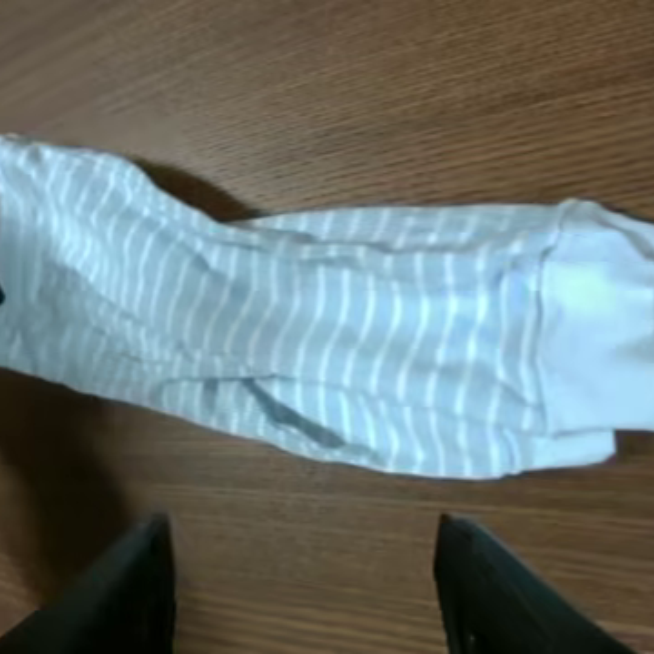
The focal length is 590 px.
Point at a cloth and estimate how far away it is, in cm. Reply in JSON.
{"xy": [436, 342], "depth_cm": 20.4}
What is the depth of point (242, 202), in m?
0.250
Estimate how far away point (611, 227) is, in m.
0.179
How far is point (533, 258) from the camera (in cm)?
18.5
